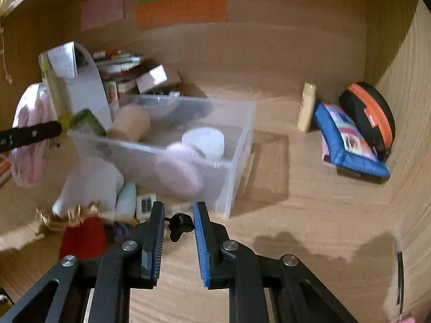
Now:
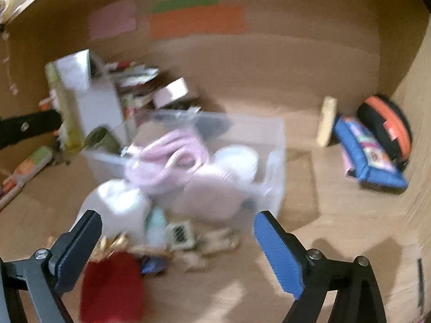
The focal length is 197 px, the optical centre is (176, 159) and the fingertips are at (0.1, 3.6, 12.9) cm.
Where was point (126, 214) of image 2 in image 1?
[101, 187]
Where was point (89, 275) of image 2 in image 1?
[65, 238]
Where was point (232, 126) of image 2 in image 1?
[209, 110]
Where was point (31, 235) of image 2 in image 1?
[21, 210]
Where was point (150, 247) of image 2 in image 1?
[118, 215]
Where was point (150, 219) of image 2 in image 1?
[122, 192]
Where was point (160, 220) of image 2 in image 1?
[131, 193]
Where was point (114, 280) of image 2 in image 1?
[83, 241]
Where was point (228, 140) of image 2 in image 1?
[203, 122]
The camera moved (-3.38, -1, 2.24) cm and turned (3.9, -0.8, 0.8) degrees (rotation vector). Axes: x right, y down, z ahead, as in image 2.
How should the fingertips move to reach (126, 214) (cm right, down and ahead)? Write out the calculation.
In image 1: (101, 187)
Lens distortion: too large to triangulate
Estimated depth ≈ 20.0 cm
Right of the camera ≈ -5.4 cm
Down from the camera ≈ 5.9 cm
Offset = (right, down, depth) - fingertips = (-5.4, 5.9, 20.0) - (0.1, 3.6, 12.9) = (-5.5, 2.3, 7.1) cm
Would closing now pinch that exact spot? no
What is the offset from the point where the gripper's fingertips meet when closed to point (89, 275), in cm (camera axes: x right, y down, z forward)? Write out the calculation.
In image 1: (65, 238)
Lens distortion: too large to triangulate
Estimated depth ≈ 14.2 cm
Right of the camera ≈ -7.9 cm
Down from the camera ≈ 10.5 cm
Offset = (right, down, depth) - fingertips = (-7.9, 10.5, 14.2) - (0.1, 3.6, 12.9) = (-8.0, 6.9, 1.3) cm
Would closing now pinch that exact spot? no
